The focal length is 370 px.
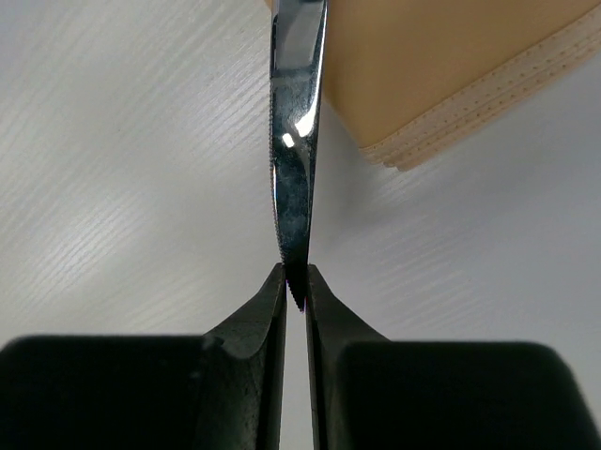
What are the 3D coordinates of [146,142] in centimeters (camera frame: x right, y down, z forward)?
(-6.8, -3.6, 15.7)

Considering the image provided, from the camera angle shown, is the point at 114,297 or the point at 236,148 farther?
the point at 114,297

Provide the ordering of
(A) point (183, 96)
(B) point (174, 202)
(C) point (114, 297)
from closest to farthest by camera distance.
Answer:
1. (A) point (183, 96)
2. (B) point (174, 202)
3. (C) point (114, 297)

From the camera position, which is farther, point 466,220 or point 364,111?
point 466,220

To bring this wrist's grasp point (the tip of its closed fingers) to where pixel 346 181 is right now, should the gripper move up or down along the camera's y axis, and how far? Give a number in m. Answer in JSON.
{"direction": "up", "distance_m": 0.037}

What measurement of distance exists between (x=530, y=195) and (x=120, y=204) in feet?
0.602

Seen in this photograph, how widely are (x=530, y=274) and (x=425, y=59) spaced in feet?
0.373

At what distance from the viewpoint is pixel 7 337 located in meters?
0.231

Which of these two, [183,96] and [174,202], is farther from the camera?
[174,202]

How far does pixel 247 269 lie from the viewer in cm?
18.5

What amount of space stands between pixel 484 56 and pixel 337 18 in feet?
0.157

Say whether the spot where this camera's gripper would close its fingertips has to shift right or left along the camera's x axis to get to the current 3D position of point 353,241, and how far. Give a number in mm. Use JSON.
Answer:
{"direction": "right", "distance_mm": 26}

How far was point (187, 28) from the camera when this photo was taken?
134 mm

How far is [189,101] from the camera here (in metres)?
0.147

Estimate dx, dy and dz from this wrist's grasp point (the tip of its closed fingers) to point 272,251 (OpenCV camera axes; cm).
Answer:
(-1.2, -0.5, 2.9)

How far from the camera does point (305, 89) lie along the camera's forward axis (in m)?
0.106

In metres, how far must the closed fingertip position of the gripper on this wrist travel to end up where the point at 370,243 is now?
0.041

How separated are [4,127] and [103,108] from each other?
0.051 meters

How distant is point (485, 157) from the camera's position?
14.6 centimetres

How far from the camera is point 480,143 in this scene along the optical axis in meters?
0.144

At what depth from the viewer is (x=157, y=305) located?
0.669ft

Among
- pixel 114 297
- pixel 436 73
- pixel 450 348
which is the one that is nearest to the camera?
pixel 450 348

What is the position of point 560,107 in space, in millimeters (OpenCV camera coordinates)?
(95, -44, 134)

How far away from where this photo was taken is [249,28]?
0.433ft

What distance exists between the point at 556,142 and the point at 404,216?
6.4 cm

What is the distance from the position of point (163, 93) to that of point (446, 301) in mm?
161

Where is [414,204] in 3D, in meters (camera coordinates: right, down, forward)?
(0.048, -0.009, 0.159)
